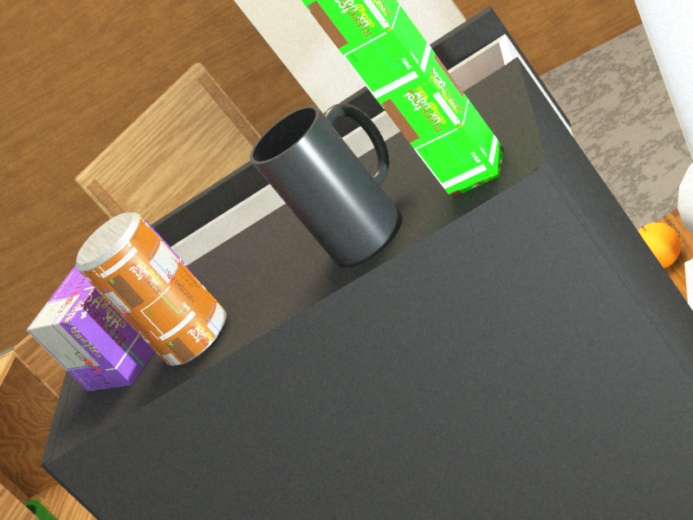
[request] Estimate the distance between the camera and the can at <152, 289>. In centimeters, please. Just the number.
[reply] 112.1
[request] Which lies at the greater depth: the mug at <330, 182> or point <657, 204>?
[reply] point <657, 204>
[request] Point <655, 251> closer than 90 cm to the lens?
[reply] no
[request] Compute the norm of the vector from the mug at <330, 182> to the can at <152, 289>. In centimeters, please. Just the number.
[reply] 17.3
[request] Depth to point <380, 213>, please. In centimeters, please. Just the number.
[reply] 109.5
